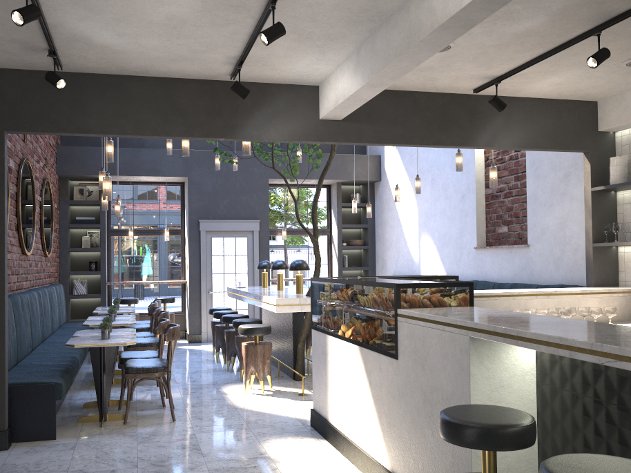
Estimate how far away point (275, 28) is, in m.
3.57
